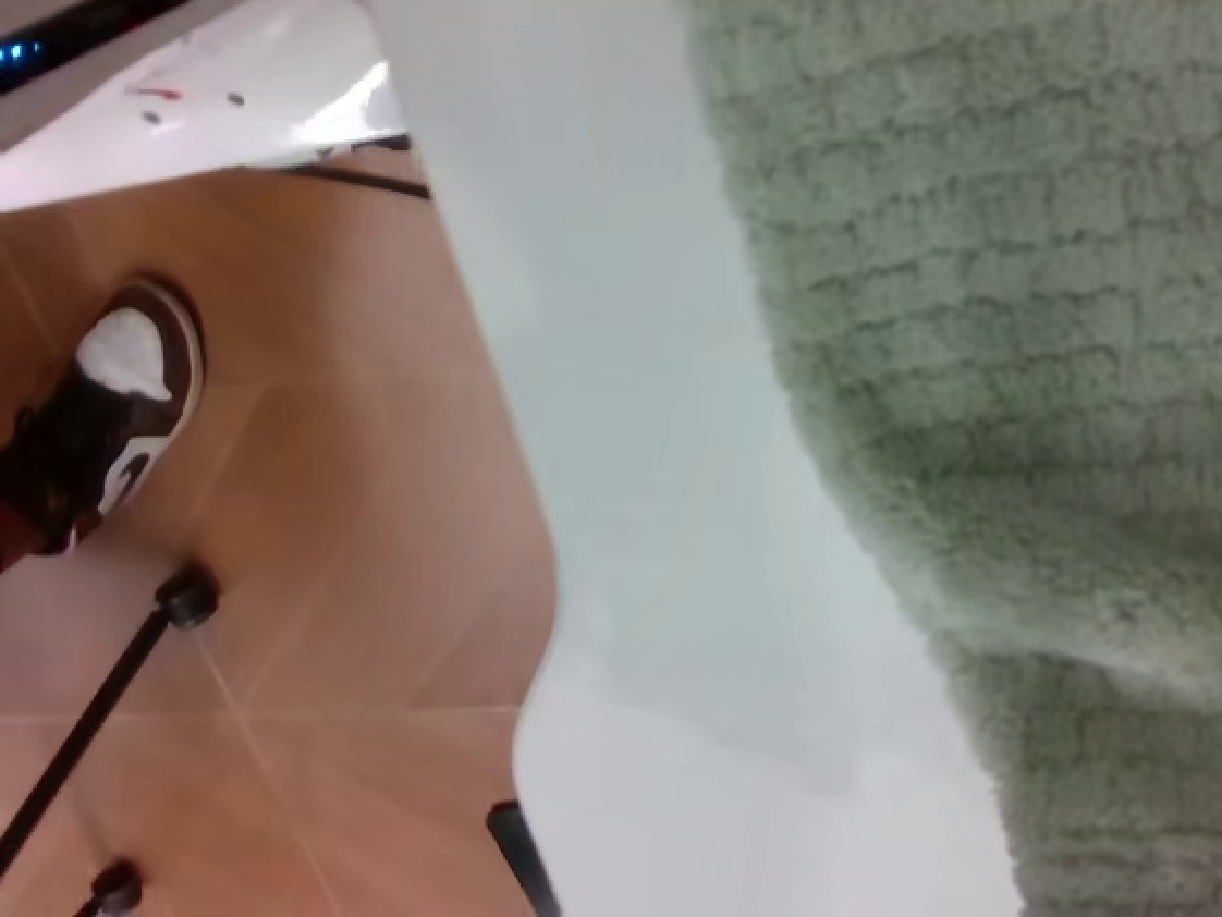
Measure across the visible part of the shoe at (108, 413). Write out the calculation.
True span ≈ 23.2 cm
Opposite edges: (29, 516), (190, 308)
Span in the image = √((190 − 29)² + (516 − 308)²) = 263 px
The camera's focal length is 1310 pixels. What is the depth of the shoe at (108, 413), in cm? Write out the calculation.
Depth = focal length × true span / span in the image = 1310 × 23.2 / 263 = 115.6 cm
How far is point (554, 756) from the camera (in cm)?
23.1
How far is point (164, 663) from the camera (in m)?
1.33
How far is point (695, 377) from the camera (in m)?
0.18
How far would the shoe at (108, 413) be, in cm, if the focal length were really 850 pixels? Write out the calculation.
Depth = focal length × true span / span in the image = 850 × 23.2 / 263 = 75.0 cm
